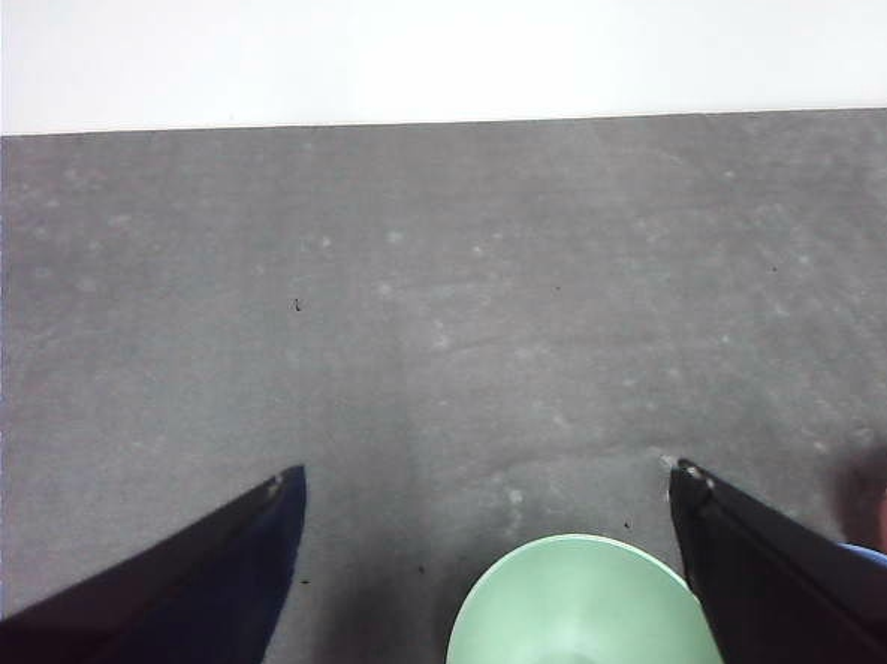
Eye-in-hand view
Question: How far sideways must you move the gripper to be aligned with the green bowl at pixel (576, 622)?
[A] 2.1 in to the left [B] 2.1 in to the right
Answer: B

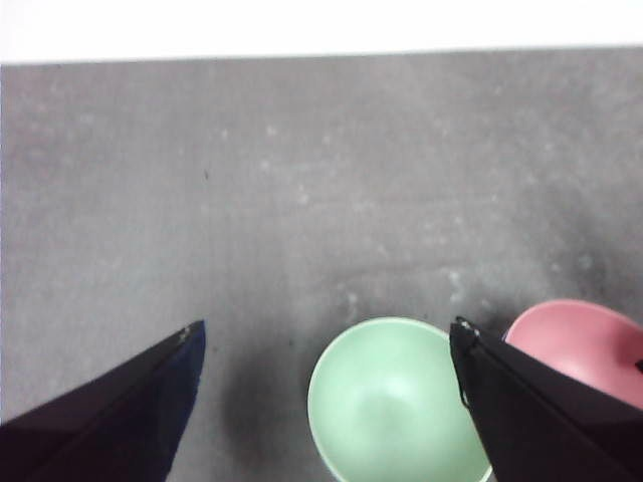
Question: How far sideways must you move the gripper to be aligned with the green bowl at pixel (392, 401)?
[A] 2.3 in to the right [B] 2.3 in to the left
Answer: A

